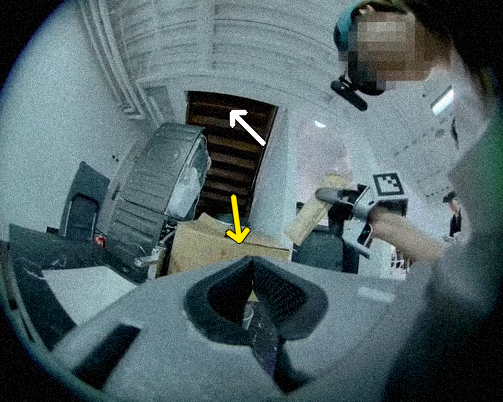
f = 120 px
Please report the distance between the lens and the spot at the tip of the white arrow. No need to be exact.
around 146 cm

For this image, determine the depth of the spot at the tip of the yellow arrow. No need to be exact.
around 47 cm

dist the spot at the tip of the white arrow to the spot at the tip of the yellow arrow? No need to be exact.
around 171 cm

